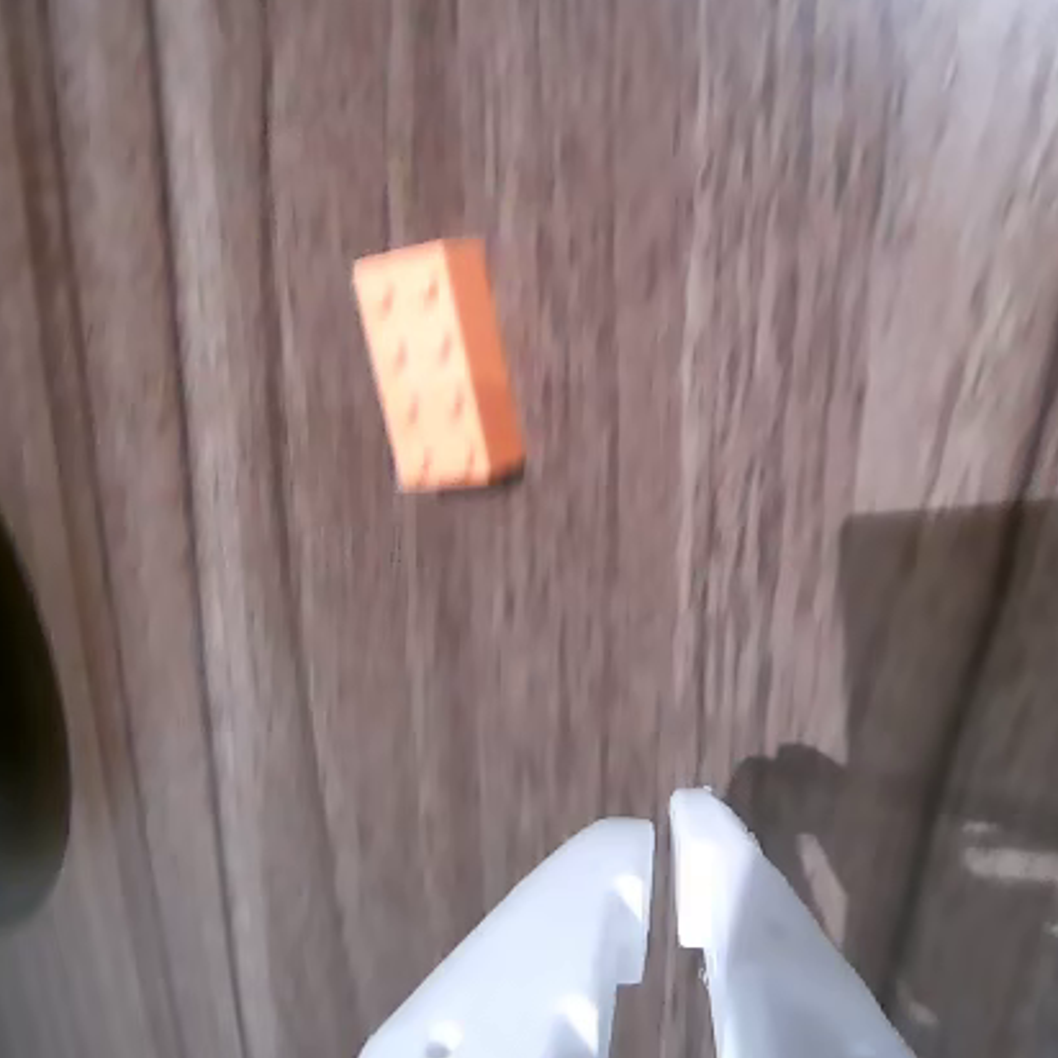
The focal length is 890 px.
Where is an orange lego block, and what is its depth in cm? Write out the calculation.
Location: (419, 296)
Opposite edges: (415, 247), (461, 484)
Span in the image = √((461 − 415)² + (484 − 247)²) = 241 px
True span ≈ 3.6 cm
Depth = focal length × true span / span in the image = 890 × 3.6 / 241 = 13.3 cm
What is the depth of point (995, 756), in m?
0.118
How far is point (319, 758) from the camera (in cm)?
18.2
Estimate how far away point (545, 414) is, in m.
0.139
